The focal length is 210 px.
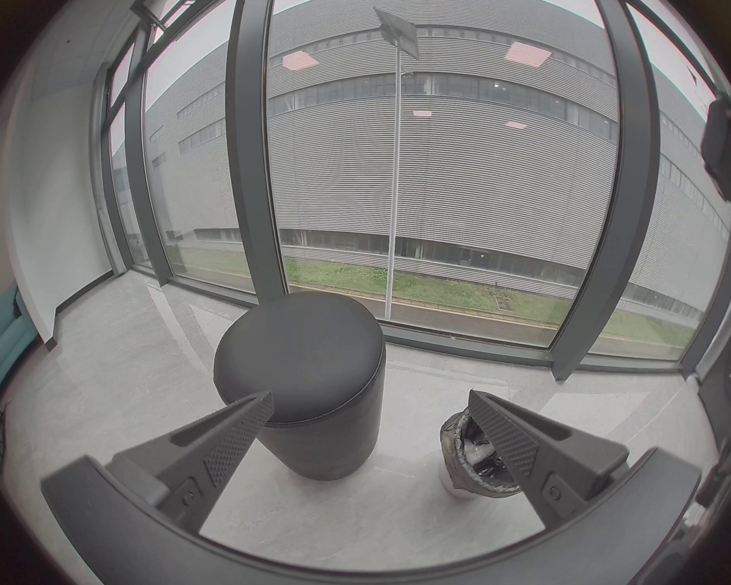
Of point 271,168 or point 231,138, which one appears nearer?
point 231,138

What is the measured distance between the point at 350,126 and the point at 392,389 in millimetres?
975

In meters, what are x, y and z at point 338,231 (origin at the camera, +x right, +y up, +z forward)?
(-0.111, 0.254, 0.834)

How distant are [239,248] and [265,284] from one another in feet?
1.078

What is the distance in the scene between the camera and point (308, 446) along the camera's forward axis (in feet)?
0.895

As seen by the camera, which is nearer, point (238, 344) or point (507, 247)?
point (238, 344)

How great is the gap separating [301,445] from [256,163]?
94.8 cm

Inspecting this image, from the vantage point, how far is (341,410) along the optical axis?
0.257 m

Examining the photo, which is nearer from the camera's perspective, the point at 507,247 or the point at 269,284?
the point at 507,247

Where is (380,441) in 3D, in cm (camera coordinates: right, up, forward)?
(4.5, -46.8, 56.1)

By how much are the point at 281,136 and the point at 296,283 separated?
69.9cm

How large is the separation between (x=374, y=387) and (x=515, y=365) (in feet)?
2.711

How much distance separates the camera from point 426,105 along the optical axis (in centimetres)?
50.2

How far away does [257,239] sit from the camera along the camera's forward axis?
0.824 metres

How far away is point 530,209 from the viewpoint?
56.0 centimetres

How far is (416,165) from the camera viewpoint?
619 mm

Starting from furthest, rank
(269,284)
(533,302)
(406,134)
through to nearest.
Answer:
(269,284) > (533,302) > (406,134)

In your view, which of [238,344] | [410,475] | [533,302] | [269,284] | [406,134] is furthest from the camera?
[269,284]

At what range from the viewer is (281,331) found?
0.358 meters

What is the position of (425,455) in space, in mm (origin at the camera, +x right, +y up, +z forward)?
(182, -497, 514)

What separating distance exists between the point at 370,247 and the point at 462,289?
0.412m

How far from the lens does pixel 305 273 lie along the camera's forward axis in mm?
1000

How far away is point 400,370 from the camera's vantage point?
0.796m
